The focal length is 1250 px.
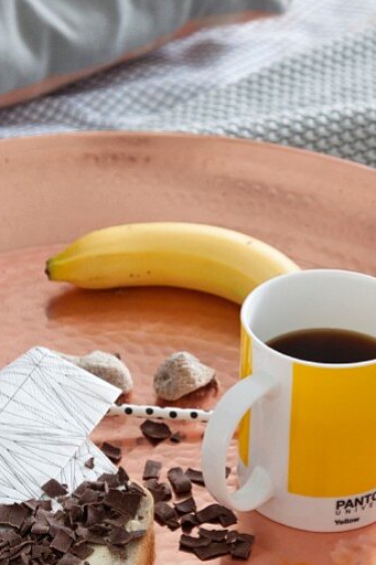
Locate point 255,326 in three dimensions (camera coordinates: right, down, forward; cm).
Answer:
(5, 3, 84)

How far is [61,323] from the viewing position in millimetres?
1016

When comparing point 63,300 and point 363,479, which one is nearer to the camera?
point 363,479

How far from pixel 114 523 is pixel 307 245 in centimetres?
42

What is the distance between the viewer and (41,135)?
1.17 m

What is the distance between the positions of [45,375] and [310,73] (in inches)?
24.3

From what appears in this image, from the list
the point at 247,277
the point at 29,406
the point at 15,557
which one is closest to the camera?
the point at 15,557

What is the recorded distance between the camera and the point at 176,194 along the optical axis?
3.76ft

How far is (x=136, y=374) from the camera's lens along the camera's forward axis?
0.95 meters

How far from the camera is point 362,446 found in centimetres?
78

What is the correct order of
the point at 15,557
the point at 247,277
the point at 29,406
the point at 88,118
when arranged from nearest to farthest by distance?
the point at 15,557 < the point at 29,406 < the point at 247,277 < the point at 88,118

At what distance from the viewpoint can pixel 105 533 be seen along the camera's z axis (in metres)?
0.75

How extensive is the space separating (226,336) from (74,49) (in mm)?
484

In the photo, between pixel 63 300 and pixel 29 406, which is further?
pixel 63 300

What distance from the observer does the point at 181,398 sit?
36.6 inches

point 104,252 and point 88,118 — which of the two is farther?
point 88,118

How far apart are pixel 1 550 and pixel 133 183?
1.62 ft

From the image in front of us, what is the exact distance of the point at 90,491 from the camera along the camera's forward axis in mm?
777

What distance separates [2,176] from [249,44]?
0.49 m

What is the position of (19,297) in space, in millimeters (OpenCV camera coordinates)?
(-140, 13, 1049)

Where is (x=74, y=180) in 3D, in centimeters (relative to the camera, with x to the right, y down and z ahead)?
(-10, -9, 115)

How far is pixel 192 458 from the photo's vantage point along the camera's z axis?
87 centimetres

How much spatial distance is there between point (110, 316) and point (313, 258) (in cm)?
19
